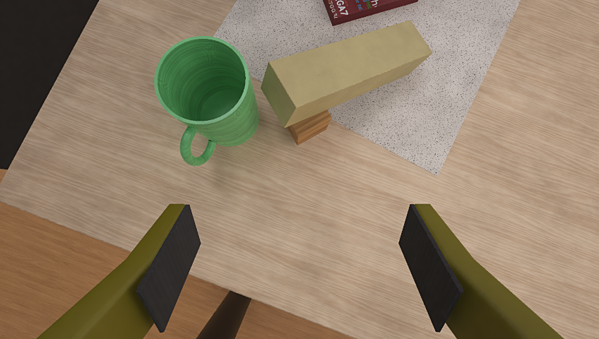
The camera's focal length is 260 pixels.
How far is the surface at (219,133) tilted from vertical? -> roughly 2°
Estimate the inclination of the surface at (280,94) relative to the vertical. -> roughly 19°
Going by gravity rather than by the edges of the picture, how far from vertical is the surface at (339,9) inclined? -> roughly 90°
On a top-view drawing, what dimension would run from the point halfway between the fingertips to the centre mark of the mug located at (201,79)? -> roughly 5.8 inches
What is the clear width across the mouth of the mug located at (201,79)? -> roughly 3.2 inches
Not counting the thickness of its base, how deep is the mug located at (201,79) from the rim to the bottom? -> roughly 4.0 inches
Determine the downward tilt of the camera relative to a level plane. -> roughly 82°
